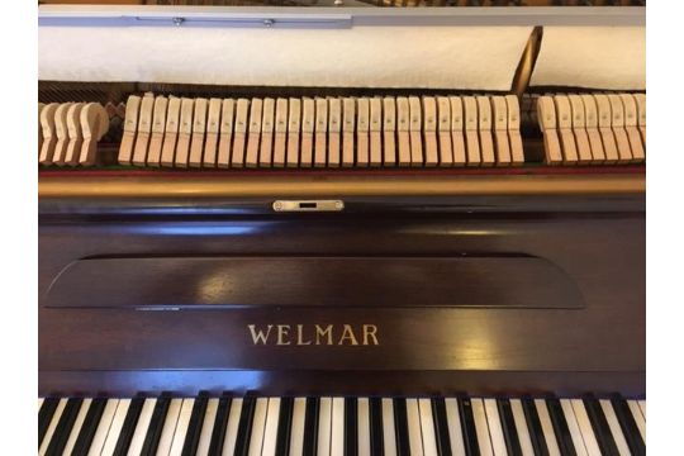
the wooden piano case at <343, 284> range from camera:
0.724 meters
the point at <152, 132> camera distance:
0.746 meters
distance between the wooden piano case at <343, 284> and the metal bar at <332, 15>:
0.278 meters
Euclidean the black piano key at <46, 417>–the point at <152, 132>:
0.321 meters
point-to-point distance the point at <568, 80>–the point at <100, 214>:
0.542 meters
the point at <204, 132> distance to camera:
0.745 meters
